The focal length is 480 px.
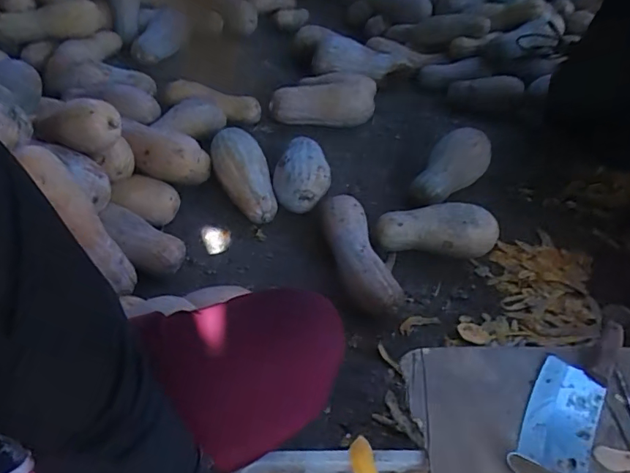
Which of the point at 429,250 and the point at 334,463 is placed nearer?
the point at 334,463

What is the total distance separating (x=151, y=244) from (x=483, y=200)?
980 millimetres

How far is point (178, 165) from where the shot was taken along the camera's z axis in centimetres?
125.5

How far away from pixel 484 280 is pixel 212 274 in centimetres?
67.8

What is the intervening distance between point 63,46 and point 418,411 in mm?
1757

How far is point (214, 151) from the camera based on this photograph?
1372 millimetres

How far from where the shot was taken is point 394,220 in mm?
1220

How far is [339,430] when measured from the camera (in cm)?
89.4

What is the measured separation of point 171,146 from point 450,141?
77.1 centimetres

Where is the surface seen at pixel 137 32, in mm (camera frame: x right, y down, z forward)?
(-775, -891, 2067)

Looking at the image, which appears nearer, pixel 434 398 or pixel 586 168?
pixel 434 398

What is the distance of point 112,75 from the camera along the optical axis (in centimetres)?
166.5

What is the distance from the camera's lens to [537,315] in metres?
1.143

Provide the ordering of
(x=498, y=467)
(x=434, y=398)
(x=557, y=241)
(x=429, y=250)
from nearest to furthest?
1. (x=498, y=467)
2. (x=434, y=398)
3. (x=429, y=250)
4. (x=557, y=241)

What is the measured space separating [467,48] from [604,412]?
1.360m

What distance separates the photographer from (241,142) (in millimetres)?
1403

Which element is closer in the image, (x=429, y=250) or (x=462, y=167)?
(x=429, y=250)

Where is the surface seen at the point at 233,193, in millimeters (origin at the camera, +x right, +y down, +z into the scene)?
(-230, -120, 1332)

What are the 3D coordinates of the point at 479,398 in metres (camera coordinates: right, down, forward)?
(0.225, 0.222, 0.668)

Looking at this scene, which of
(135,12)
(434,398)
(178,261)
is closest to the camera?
(434,398)

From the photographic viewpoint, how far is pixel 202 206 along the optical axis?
1293 millimetres

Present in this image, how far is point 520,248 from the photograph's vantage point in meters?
1.282

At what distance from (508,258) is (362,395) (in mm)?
566
